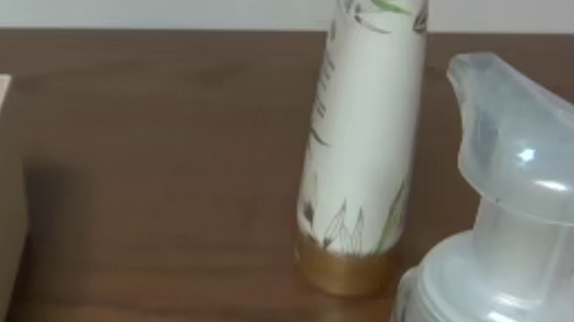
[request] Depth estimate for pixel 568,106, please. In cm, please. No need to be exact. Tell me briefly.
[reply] Along the camera's viewing axis, pixel 568,106 is 18 centimeters out.
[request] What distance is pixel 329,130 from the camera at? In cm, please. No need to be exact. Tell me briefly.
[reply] The distance between the lens and pixel 329,130 is 32 centimeters.
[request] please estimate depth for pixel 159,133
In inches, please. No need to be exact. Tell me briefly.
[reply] The estimated depth of pixel 159,133 from the camera is 18 inches.
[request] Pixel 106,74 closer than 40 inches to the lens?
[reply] Yep
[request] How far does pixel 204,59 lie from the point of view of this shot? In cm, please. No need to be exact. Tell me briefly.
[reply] Along the camera's viewing axis, pixel 204,59 is 56 centimeters out.
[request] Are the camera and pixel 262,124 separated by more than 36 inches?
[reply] Nope
